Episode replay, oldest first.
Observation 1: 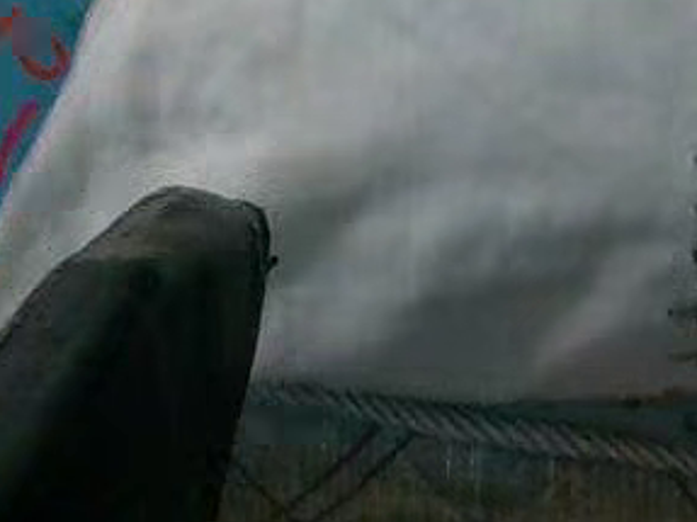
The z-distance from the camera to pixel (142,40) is 25.3 cm.
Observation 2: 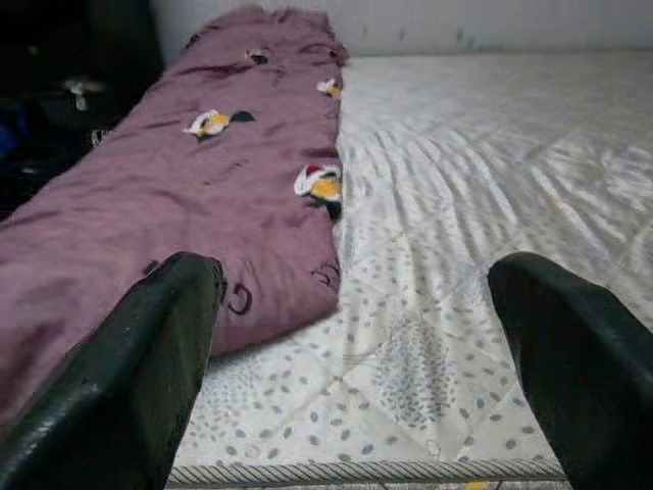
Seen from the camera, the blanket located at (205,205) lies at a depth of 51.6 cm.
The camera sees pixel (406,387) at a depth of 31.4 cm.
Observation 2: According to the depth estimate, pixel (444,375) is 32.3 cm from the camera.
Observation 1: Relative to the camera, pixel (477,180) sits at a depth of 21.8 cm.
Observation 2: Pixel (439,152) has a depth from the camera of 68.8 cm.
